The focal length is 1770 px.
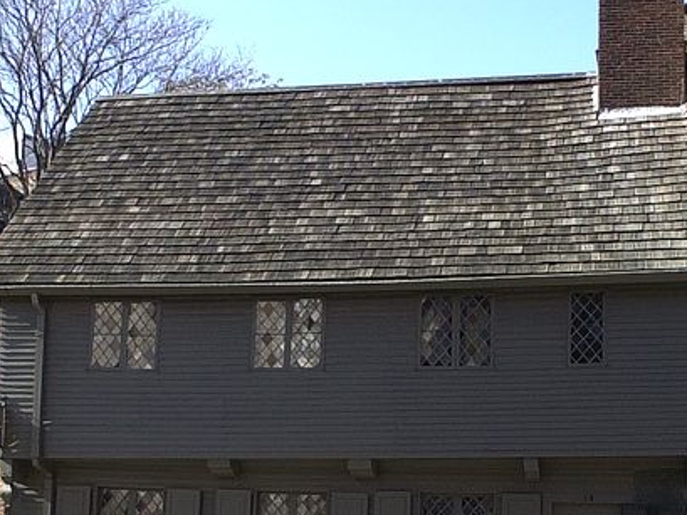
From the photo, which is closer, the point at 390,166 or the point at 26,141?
the point at 390,166

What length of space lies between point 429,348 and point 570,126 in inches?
143

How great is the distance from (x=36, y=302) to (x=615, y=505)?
7691mm

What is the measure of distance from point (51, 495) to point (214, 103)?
19.7 feet

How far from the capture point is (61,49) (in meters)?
42.4

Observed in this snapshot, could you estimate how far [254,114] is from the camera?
2450cm

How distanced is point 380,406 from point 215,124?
514cm

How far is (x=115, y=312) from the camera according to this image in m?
22.7

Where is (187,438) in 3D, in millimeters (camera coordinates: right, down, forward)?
(-1953, 2270, 22071)

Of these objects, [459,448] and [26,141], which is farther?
[26,141]

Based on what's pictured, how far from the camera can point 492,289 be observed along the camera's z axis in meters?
21.3

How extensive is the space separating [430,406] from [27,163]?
2635 centimetres

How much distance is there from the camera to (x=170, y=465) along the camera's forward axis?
2253cm

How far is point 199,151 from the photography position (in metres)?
24.0

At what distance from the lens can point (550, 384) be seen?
69.3 feet

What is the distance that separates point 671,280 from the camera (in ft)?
67.4

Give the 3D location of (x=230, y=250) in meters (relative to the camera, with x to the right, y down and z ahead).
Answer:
(-1.42, -0.08, 22.33)

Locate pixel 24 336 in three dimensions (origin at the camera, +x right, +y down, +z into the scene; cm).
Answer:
(-416, 103, 2285)

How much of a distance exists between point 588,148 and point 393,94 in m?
3.06

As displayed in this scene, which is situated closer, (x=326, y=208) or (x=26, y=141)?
(x=326, y=208)

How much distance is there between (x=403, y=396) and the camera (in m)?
21.6
